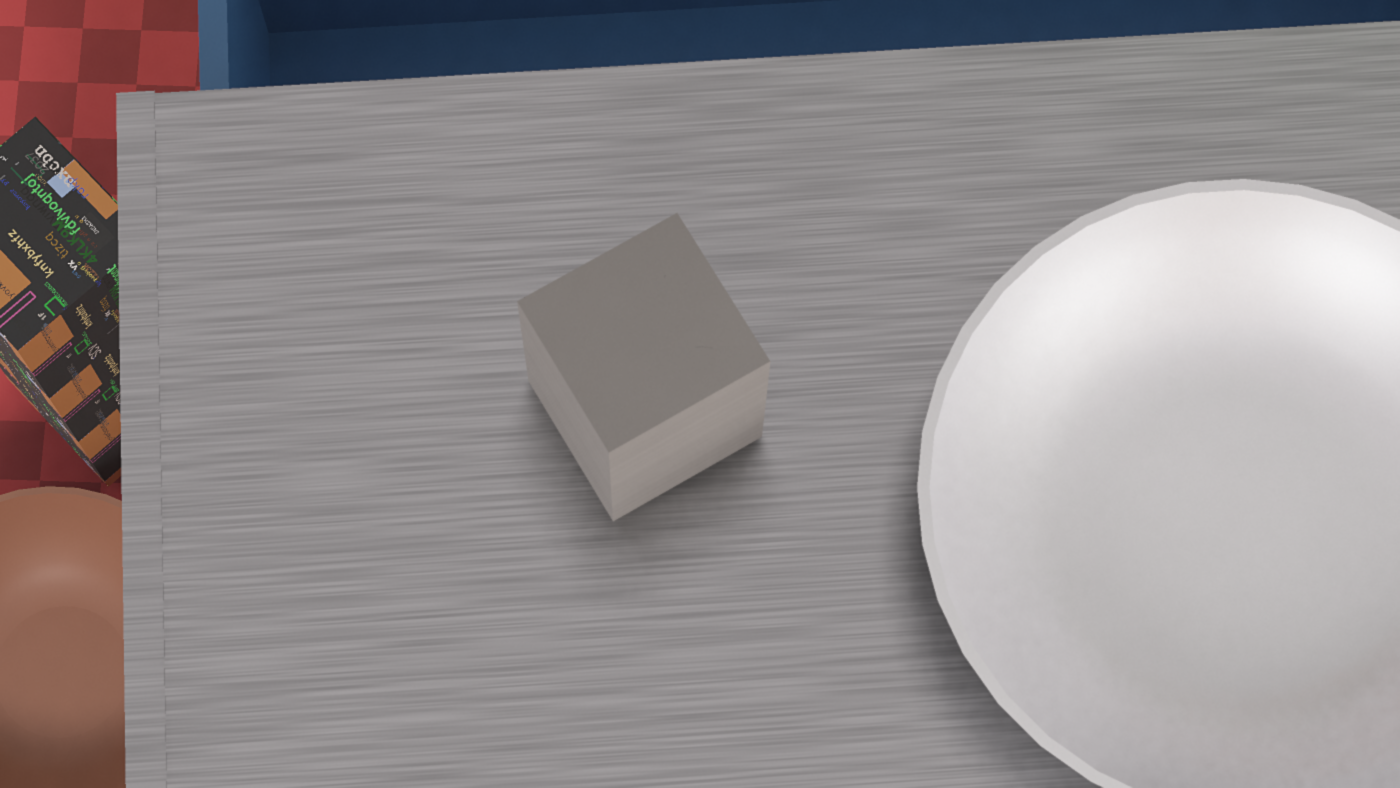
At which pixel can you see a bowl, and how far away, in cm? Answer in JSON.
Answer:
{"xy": [1183, 490], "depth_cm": 77.7}

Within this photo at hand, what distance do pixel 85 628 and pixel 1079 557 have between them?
690 millimetres

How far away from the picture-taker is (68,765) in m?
1.332

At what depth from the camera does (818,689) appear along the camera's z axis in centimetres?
76.5

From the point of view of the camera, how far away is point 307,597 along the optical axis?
30.32 inches

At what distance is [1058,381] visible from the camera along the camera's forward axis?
77.9cm

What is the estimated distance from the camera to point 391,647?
2.516 ft

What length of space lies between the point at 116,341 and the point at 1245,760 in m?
0.635

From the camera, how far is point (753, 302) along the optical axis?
794mm

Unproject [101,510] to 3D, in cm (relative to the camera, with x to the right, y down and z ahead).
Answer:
(-26.0, 5.1, 133.4)

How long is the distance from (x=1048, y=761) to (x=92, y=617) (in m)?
0.692

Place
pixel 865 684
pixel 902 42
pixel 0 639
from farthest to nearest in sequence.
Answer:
pixel 0 639 → pixel 902 42 → pixel 865 684

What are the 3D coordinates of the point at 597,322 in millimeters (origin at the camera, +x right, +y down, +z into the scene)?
(-24, -17, 724)

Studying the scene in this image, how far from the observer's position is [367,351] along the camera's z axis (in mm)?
789

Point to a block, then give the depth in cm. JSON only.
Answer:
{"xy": [645, 366], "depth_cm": 72.1}

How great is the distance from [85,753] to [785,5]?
54.7 cm

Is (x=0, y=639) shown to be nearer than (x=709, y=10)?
No

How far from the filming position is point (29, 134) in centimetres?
120.6
